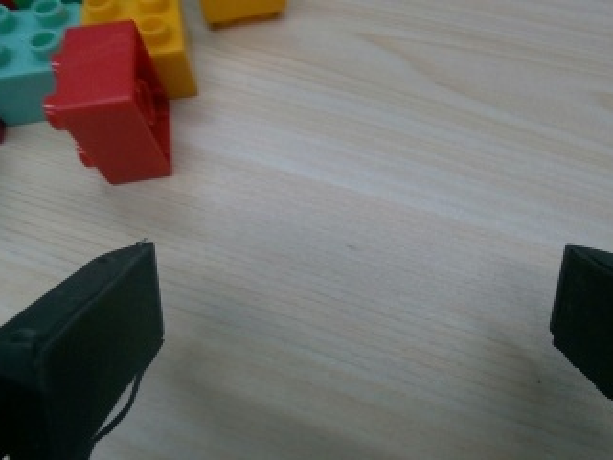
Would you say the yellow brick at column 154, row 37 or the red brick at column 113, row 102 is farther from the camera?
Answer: yellow brick
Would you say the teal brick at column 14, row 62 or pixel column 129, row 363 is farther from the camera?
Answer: teal brick at column 14, row 62
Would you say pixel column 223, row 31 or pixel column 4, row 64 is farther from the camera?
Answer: pixel column 223, row 31
